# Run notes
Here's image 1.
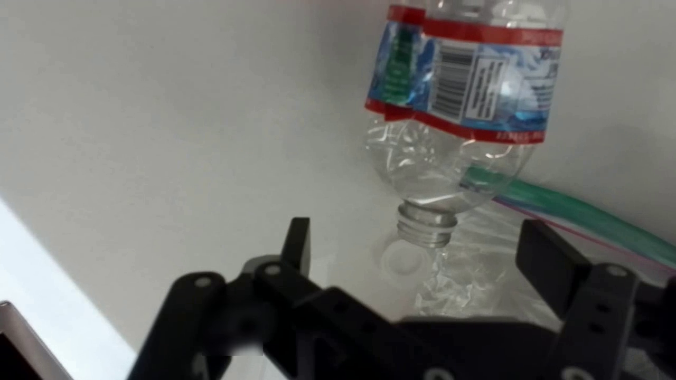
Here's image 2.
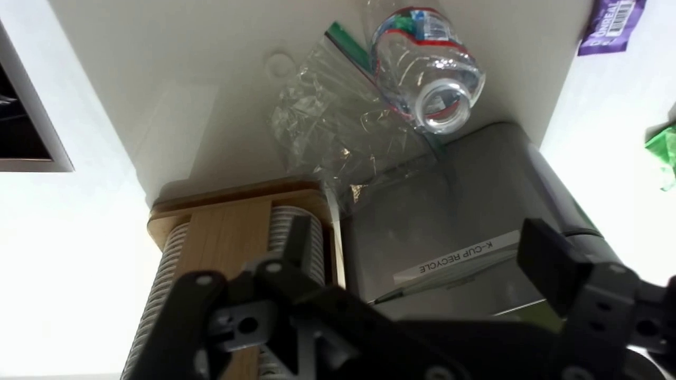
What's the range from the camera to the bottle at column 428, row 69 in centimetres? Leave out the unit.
21.8
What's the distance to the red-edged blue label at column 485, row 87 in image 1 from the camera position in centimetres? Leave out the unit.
13.3
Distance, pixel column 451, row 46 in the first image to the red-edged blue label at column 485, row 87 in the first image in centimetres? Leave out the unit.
1.8
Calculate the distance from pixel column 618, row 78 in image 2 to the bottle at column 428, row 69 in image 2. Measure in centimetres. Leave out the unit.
30.9
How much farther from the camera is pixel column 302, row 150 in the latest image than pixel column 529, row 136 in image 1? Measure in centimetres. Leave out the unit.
29.4
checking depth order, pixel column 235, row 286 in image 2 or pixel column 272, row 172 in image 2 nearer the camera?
pixel column 235, row 286 in image 2
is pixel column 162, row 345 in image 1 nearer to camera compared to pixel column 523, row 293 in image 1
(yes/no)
Yes.
